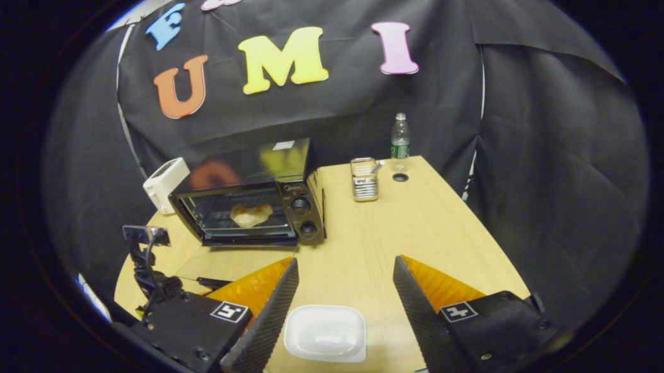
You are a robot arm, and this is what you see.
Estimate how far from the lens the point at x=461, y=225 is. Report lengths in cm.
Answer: Around 43.5 centimetres.
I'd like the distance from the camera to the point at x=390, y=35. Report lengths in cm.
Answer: I'd say 61.6 centimetres.
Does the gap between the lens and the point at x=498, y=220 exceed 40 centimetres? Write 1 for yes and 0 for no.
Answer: 1
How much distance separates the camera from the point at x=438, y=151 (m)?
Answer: The point at x=438, y=151 sits about 0.929 metres away.
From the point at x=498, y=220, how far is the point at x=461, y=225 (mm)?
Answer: It's about 668 millimetres.
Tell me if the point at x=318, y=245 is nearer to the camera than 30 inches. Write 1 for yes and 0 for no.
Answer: 1
